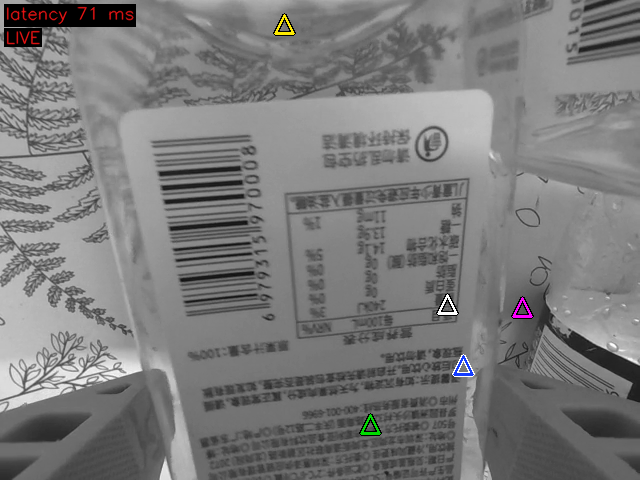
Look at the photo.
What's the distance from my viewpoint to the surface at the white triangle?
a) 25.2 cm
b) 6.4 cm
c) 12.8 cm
b) 6.4 cm
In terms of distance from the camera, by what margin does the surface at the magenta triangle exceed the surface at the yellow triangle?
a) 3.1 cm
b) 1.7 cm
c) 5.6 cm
a) 3.1 cm
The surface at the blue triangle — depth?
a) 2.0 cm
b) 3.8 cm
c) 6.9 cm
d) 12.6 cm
c) 6.9 cm
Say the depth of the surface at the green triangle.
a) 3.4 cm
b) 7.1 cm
b) 7.1 cm
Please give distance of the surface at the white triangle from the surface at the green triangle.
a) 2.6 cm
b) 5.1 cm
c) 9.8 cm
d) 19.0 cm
a) 2.6 cm
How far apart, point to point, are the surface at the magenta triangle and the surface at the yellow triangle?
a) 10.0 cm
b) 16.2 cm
a) 10.0 cm
